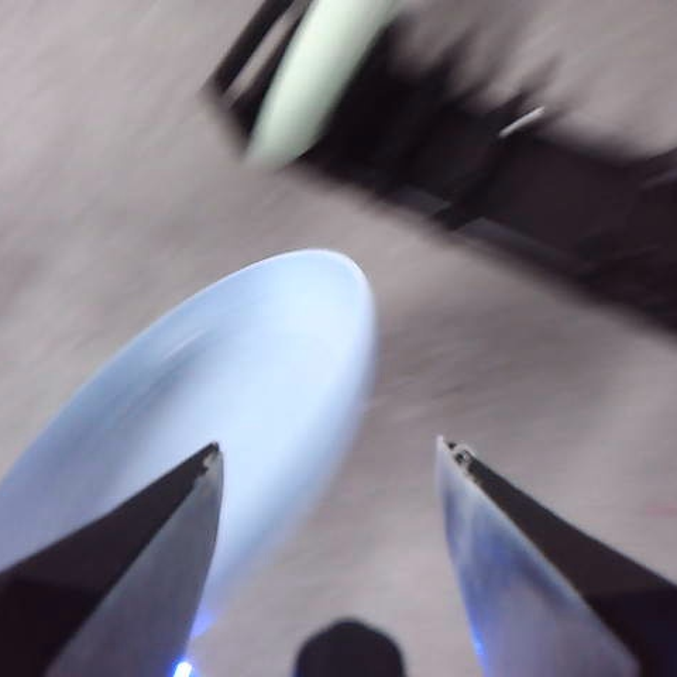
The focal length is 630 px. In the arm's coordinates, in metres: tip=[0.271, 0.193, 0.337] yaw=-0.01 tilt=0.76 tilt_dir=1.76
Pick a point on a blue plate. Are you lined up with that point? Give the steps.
Blue plate: pixel (233, 382)
Where the gripper would land if lowered straight down: (424, 548)
Error right in the image ≈ -0.101 m
Error up in the image ≈ 0.084 m
Image right, in the arm's axes = (cos(yaw), sin(yaw)) = (cos(-0.01), sin(-0.01)) = (1.000, -0.010)
Image up, in the arm's axes = (-sin(yaw), cos(yaw)) = (0.010, 1.000)
Move = error right × image right + error up × image up = -0.101 × (1.000, -0.010) + 0.084 × (0.010, 1.000) = (-0.100, 0.085) m
Goal = tip + move = (0.271, 0.193) + (-0.100, 0.085) = (0.171, 0.278) m
Distance to move = √((-0.100)² + 0.085²) = 0.131 m
Lined up (within 0.02 m)? 0.131 ≥ 0.02, so no
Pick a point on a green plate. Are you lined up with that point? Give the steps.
Green plate: pixel (318, 72)
Where the gripper would land if lowered straight down: (424, 548)
Error right in the image ≈ -0.045 m
Error up in the image ≈ 0.258 m
Image right, in the arm's axes = (cos(yaw), sin(yaw)) = (cos(-0.01), sin(-0.01)) = (1.000, -0.010)
Image up, in the arm's axes = (-sin(yaw), cos(yaw)) = (0.010, 1.000)
Move = error right × image right + error up × image up = -0.045 × (1.000, -0.010) + 0.258 × (0.010, 1.000) = (-0.042, 0.258) m
Goal = tip + move = (0.271, 0.193) + (-0.042, 0.258) = (0.229, 0.451) m
Distance to move = √((-0.042)² + 0.258²) = 0.261 m
Lined up (within 0.02 m)? 0.261 ≥ 0.02, so no
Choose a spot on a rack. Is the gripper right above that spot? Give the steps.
Rack: pixel (556, 185)
Where the gripper would land if lowered straight down: (424, 548)
Error right in the image ≈ 0.110 m
Error up in the image ≈ 0.260 m
Image right, in the arm's axes = (cos(yaw), sin(yaw)) = (cos(-0.01), sin(-0.01)) = (1.000, -0.010)
Image up, in the arm's axes = (-sin(yaw), cos(yaw)) = (0.010, 1.000)
Move = error right × image right + error up × image up = 0.110 × (1.000, -0.010) + 0.260 × (0.010, 1.000) = (0.113, 0.259) m
Goal = tip + move = (0.271, 0.193) + (0.113, 0.259) = (0.384, 0.452) m
Distance to move = √(0.113² + 0.259²) = 0.283 m
Lined up (within 0.02 m)? 0.283 ≥ 0.02, so no
